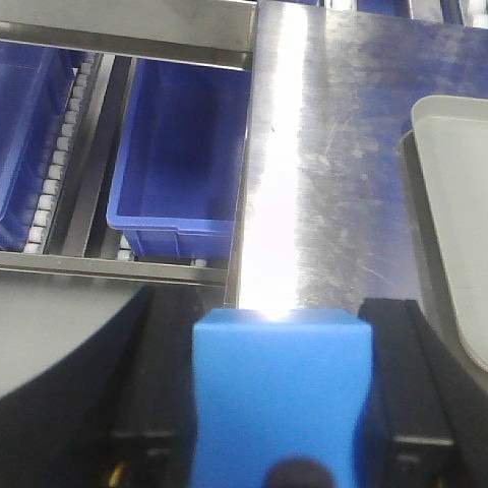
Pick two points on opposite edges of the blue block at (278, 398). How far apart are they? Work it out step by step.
Actual size ≈ 2.9 cm
Edge pixels: (195, 398), (366, 399)
Size in pixels = √((366 − 195)² + (399 − 398)²) = 171 px
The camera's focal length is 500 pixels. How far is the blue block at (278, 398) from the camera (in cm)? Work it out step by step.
Depth = focal length × actual size / size in pixels = 500 × 2.9 / 171 = 8.5 cm
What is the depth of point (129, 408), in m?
0.07
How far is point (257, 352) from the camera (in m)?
0.09
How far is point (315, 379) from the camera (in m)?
0.09
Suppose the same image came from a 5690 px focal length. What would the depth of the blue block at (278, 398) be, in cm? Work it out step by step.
Depth = focal length × actual size / size in pixels = 5690 × 2.9 / 171 = 96.5 cm
